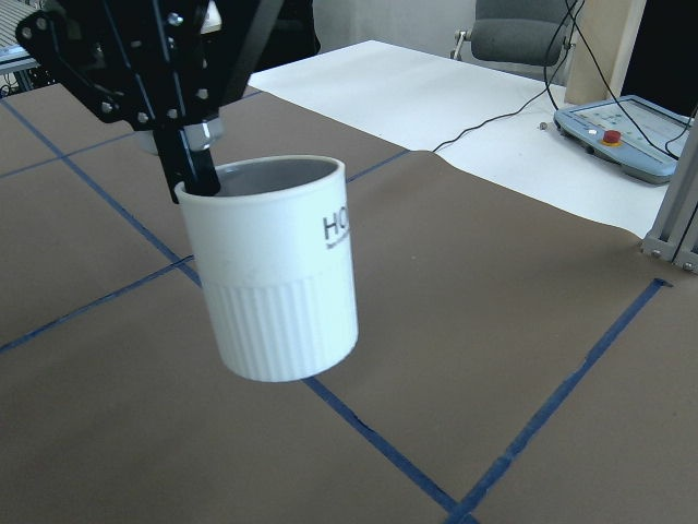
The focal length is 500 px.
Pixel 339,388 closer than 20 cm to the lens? no
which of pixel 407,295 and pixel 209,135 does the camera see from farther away pixel 407,295
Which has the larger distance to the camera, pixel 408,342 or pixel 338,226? pixel 408,342
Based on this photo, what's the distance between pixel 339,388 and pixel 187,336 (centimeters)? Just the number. 16.5
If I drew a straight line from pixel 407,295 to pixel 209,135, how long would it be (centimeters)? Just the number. 32.1
